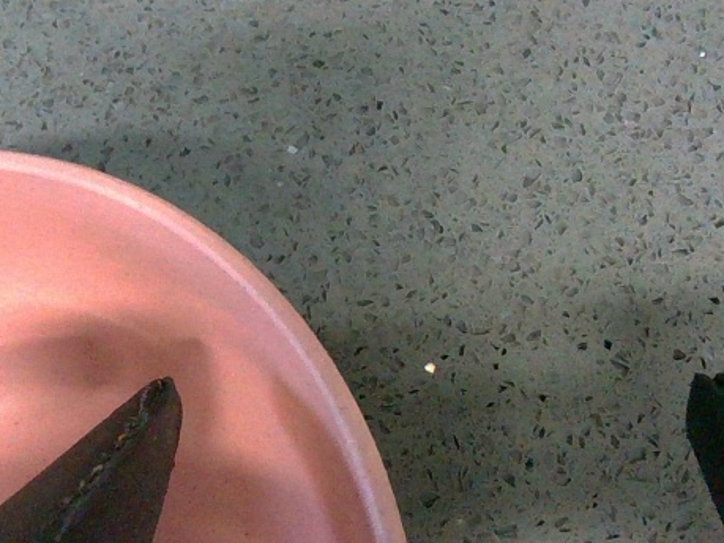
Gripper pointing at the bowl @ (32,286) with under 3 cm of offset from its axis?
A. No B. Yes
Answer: A.
